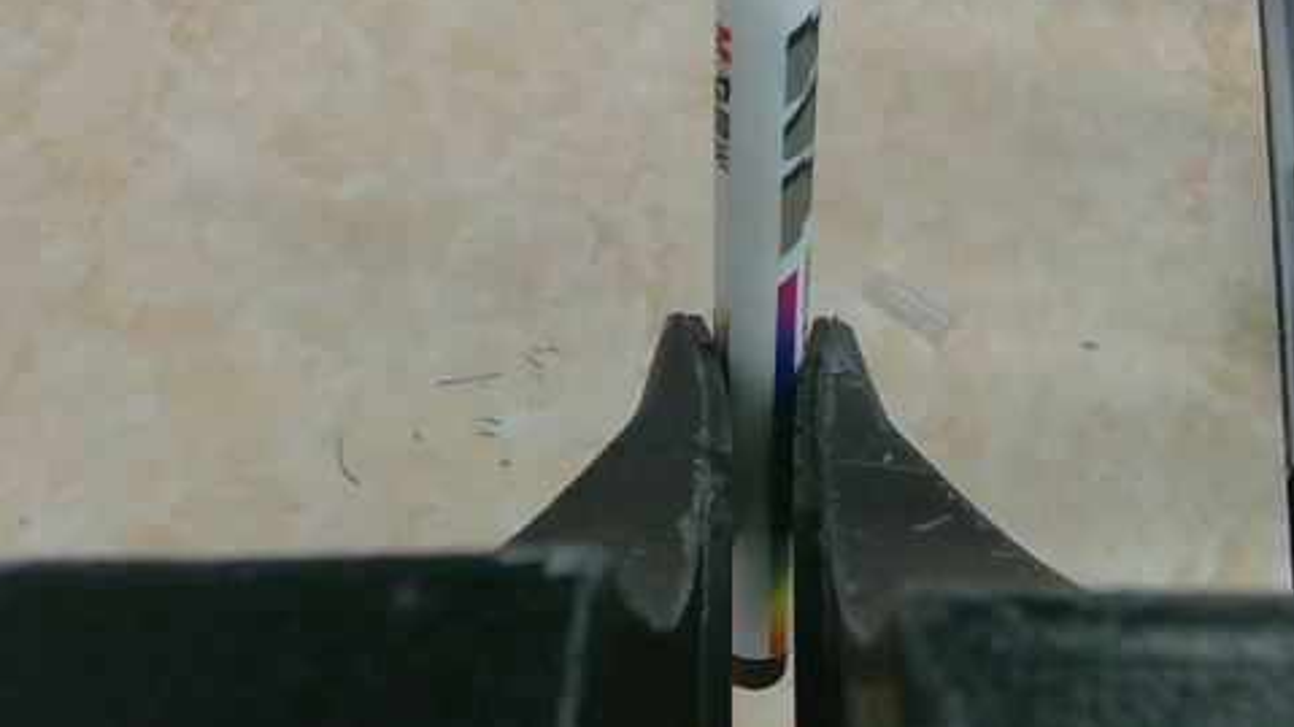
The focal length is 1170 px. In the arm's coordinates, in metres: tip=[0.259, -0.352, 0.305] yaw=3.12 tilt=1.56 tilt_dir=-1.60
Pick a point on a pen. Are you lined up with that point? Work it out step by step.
Pen: at (771, 93)
Spot straight below the gripper: (772, 351)
Error right in the picture ≈ -0.003 m
Error up in the picture ≈ -0.003 m
Picture right, in the arm's axes = (cos(yaw), sin(yaw)) = (cos(3.12), sin(3.12)) = (-1.000, 0.022)
Picture up, in the arm's axes = (-sin(yaw), cos(yaw)) = (-0.022, -1.000)
Move = error right × picture right + error up × picture up = -0.003 × (-1.000, 0.022) + (-0.003) × (-0.022, -1.000) = (0.003, 0.003) m
Goal = tip + move = (0.259, -0.352) + (0.003, 0.003) = (0.262, -0.349) m
Length of the move = √(0.003² + 0.003²) = 0.004 m
Lined up (within 0.02 m)? 0.004 < 0.02, so yes
